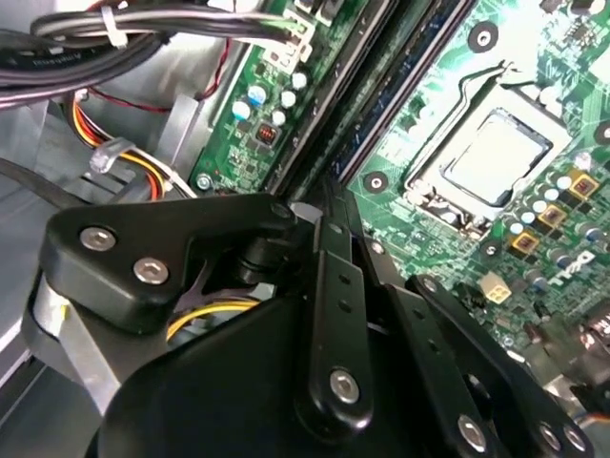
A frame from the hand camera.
Q1. Tell me how far into the scene point column 579, row 298 sits, measured from the camera. I need it in metres.
A1. 0.216 m

Q2. In this picture, how far from the camera is point column 502, row 325 (metres)?
A2. 0.226 m

Q3. Which object, point column 71, row 86 or point column 335, row 443, has more distance to the camera?
A3. point column 71, row 86

Q4. Which of these is closer to the viewer: point column 301, row 424 or point column 570, row 166?
A4. point column 301, row 424

Q5. please estimate depth for point column 314, row 405
I need it in metres.
A5. 0.060 m

Q6. How far does point column 502, row 325 sit from point column 335, row 443 (metres)?
A6. 0.203 m

Q7. Point column 579, row 298 and point column 301, row 424: distance (metres)?
A7. 0.223 m

